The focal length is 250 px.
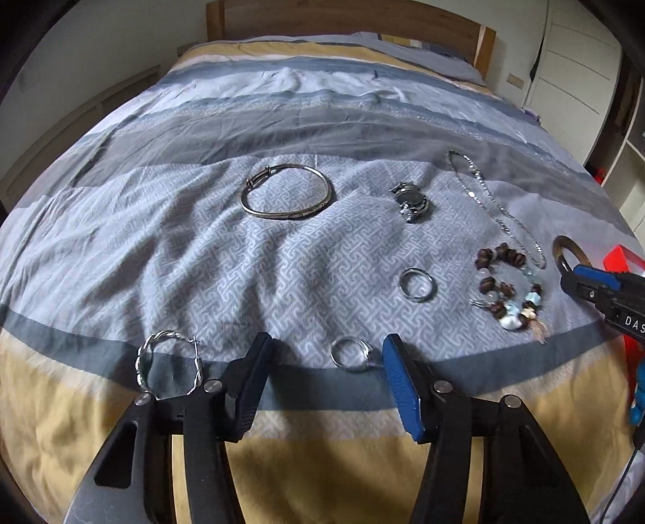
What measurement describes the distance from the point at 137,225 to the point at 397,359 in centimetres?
19.2

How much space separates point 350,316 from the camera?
0.123 m

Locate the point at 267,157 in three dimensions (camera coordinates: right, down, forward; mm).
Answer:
(-55, -107, 205)

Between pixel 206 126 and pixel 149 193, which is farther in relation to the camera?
pixel 206 126

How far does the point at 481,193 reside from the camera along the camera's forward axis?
20.3 cm

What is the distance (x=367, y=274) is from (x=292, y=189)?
0.291 feet

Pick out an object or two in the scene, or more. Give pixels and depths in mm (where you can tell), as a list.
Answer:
- thin metal bangle (287, 191)
- twisted silver hoop (169, 368)
- small silver ring (349, 353)
- plain band ring (418, 283)
- long silver chain necklace (494, 206)
- wristwatch (411, 201): 179 mm

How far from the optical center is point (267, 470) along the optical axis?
0.255ft

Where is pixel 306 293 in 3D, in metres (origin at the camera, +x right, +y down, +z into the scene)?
(-0.011, 0.010, 0.129)

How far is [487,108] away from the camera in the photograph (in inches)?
20.75

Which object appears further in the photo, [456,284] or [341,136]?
[341,136]

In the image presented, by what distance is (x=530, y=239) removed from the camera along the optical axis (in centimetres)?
17.5

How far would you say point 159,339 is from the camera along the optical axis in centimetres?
10.5

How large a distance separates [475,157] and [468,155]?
1.2 cm

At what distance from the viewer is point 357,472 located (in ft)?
0.257

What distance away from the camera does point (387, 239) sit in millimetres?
154

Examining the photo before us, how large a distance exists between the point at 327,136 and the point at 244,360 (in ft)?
0.763
